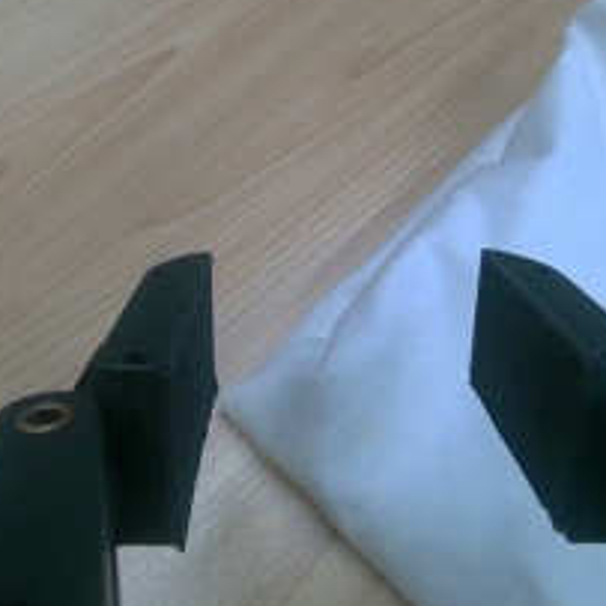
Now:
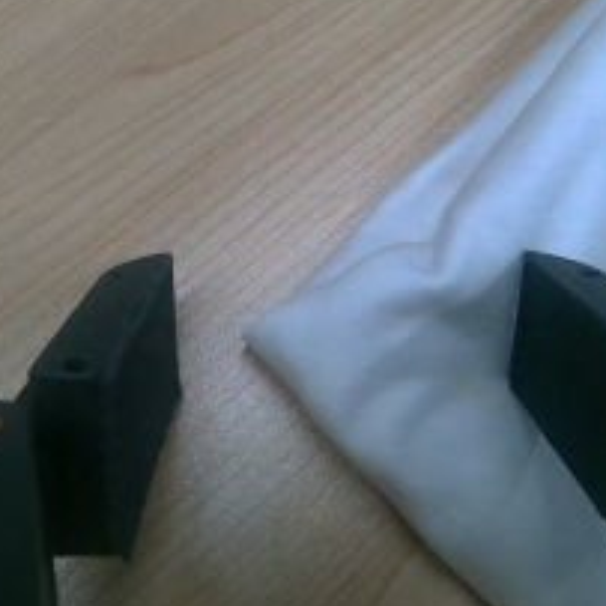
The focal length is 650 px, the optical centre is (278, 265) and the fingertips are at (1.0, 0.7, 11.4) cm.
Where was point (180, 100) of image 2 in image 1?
[178, 241]
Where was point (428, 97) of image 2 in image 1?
[349, 234]
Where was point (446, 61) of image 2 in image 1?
[363, 207]
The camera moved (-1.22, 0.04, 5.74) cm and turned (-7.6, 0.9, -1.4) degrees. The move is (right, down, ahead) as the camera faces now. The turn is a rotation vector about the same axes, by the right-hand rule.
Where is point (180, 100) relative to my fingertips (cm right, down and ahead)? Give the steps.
Same point in image 1: (178, 241)
Lens distortion: small
Corrected for the turn = (178, 241) rotated by (7.6, -0.9, 1.4) degrees = (168, 151)
Disparity in y = 151 - 100 = 51 px
Pixels from centre = 151 - 265 = -114 px
Depth = (focal length * move down - pixels from centre * move ahead) / disparity = (650 * 0.04 - (-114) * 5.74) / 51 = (26 - (-654.36)) / 51 = 680.36 / 51 = 13.3 cm
Right of the camera = (x - centre x) * depth / focal length = (180 - 278) * 13.3 / 650 = -2.0 cm
Down from the camera = (y - centre y) * depth / focal length = (100 - 265) * 13.3 / 650 = -3.4 cm
From the fingertips = (right, down, depth) - fingertips = (-2.0, -3.4, 13.3) - (1.0, 0.7, 11.4) = (-3.0, -4.1, 1.9) cm
Is that point where the fingertips would close? no
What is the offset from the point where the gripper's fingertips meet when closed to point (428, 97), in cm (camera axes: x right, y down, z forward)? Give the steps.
Same point in image 1: (349, 234)
Lens distortion: small
Corrected for the turn = (349, 234) rotated by (7.6, -0.9, 1.4) degrees = (341, 148)
Disparity in x = 341 - 428 = -87 px
Pixels from centre = 341 - 278 = 63 px
Depth = (focal length * move right - pixels from centre * move ahead) / disparity = (650 * (-1.22) - 63 * 5.74) / (-87) = (-793 - 361.62) / (-87) = -1154.62 / (-87) = 13.3 cm
Right of the camera = (x - centre x) * depth / focal length = (428 - 278) * 13.3 / 650 = 3.1 cm
Down from the camera = (y - centre y) * depth / focal length = (97 - 265) * 13.3 / 650 = -3.4 cm
From the fingertips = (right, down, depth) - fingertips = (3.1, -3.4, 13.3) - (1.0, 0.7, 11.4) = (2.1, -4.1, 1.9) cm
Is that point where the fingertips would close? no
